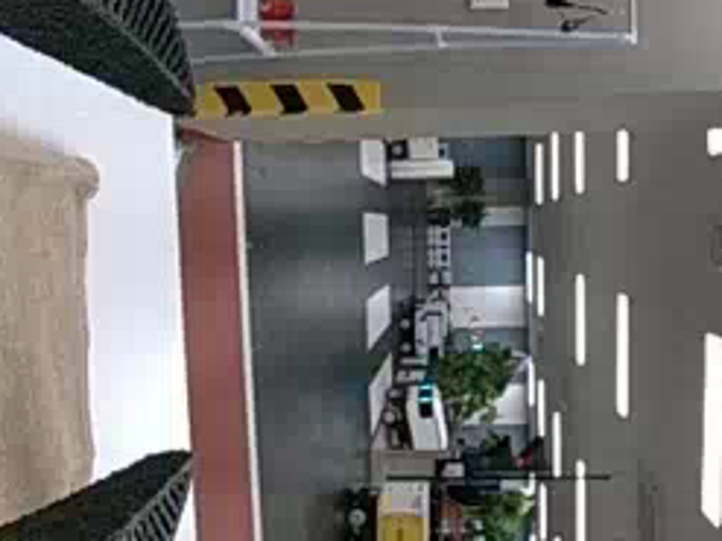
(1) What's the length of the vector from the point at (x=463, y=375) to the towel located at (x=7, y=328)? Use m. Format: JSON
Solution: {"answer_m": 9.25}
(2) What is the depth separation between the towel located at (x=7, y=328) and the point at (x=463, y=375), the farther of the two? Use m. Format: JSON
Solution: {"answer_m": 8.95}
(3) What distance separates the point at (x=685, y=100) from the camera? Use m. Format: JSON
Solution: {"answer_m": 2.03}
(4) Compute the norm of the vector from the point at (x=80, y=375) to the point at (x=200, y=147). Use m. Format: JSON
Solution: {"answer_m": 2.46}
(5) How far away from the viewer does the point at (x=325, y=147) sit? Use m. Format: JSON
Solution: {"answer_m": 5.16}
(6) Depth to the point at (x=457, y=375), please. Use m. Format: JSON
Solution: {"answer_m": 9.34}
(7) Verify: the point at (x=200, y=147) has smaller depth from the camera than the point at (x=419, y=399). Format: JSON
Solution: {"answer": true}
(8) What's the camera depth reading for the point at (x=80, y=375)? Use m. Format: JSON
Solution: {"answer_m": 0.45}
